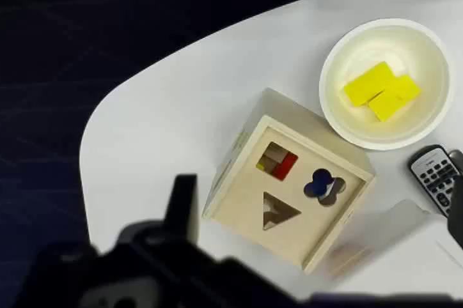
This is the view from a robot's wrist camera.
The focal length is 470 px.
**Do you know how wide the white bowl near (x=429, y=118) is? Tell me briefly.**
14.8 centimetres, roughly.

